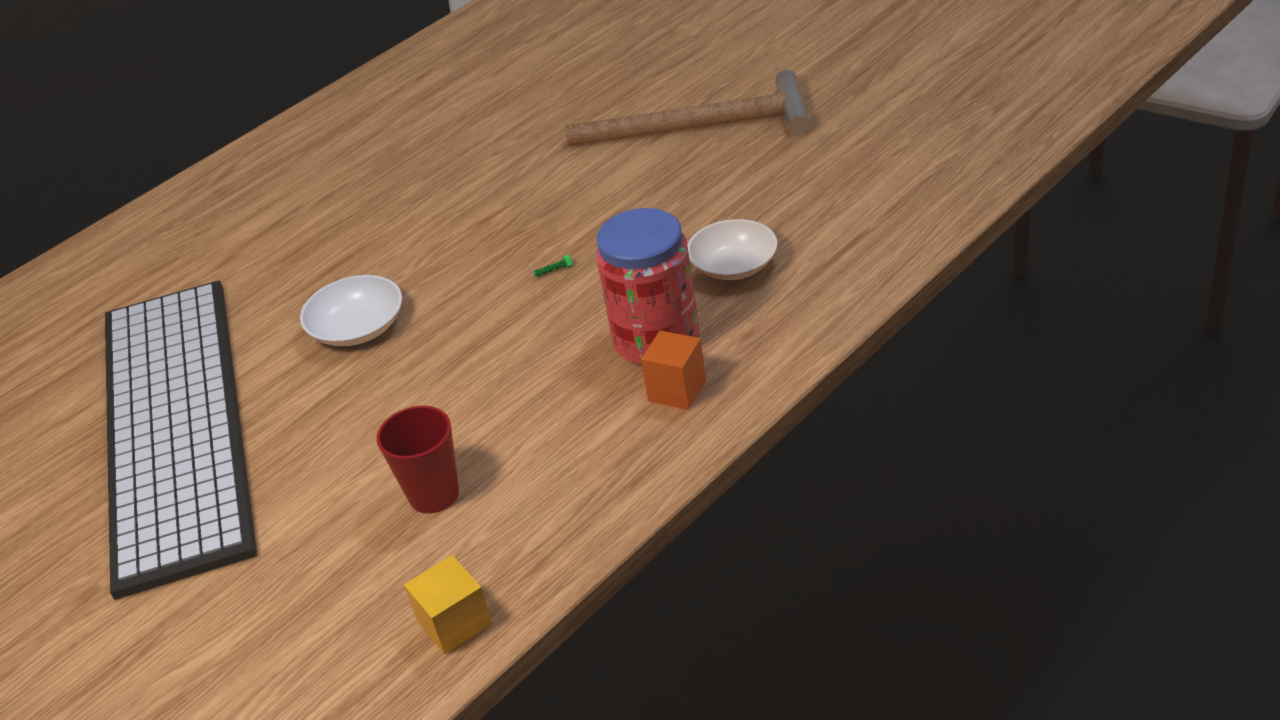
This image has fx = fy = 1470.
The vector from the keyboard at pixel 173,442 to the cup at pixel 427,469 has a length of 31 cm.
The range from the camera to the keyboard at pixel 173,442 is 144 cm.
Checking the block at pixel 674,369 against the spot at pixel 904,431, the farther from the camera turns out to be the spot at pixel 904,431.
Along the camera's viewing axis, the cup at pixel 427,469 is 130 cm out.
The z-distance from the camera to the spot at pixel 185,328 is 158 cm.
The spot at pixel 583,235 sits 164 cm from the camera.
